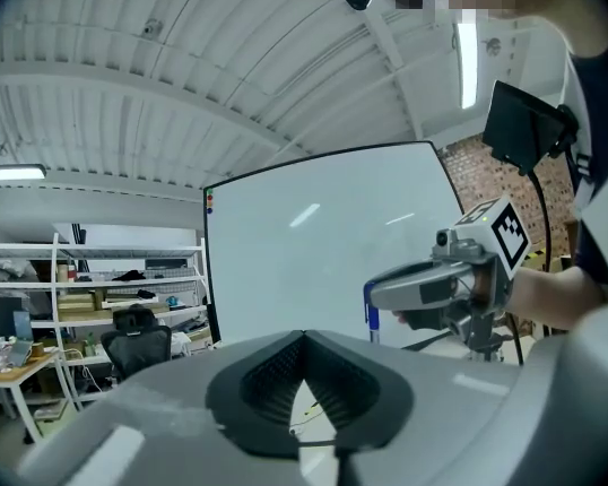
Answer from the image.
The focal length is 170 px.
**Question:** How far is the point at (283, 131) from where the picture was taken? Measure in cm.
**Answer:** It's roughly 180.1 centimetres from the lens.

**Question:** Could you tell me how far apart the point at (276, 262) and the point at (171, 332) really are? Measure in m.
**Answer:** That's roughly 1.056 metres.

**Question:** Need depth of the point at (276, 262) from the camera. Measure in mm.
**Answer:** The camera is 660 millimetres from the point at (276, 262).

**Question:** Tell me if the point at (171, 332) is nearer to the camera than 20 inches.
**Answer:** No.

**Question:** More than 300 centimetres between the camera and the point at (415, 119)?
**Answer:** No.

